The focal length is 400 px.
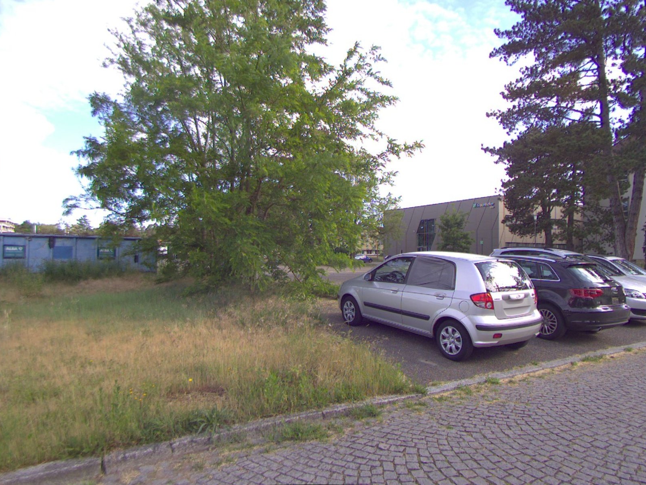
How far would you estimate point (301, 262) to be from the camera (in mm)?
9786

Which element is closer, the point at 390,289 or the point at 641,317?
the point at 390,289

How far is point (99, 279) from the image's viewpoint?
12480mm

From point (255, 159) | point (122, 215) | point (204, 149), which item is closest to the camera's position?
point (255, 159)

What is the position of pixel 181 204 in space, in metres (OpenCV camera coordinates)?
(-3.07, -0.78, 8.55)

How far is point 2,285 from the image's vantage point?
40.6 feet

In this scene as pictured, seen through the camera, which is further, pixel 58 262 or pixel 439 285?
pixel 58 262

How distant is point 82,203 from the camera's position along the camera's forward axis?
12.1 metres

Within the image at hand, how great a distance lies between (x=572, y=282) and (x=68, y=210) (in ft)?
43.9

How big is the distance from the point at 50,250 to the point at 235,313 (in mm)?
11104

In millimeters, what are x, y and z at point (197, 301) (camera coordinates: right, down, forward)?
(-2780, 1258, 8721)

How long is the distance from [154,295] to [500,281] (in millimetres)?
7429

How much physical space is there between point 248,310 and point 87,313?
125 inches

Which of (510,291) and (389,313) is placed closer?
(510,291)

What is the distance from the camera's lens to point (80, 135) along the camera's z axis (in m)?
11.6

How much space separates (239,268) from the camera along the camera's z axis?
7576mm

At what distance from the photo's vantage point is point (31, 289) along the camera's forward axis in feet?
33.3

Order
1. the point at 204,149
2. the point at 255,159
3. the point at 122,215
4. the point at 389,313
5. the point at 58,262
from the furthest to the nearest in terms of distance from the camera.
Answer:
the point at 58,262 → the point at 122,215 → the point at 204,149 → the point at 255,159 → the point at 389,313

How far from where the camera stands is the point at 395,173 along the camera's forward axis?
12.4m

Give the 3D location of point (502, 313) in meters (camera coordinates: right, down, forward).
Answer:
(2.51, 0.95, 5.60)

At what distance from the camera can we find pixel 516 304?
5.83 m

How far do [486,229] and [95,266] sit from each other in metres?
59.2

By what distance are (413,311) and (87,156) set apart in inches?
425
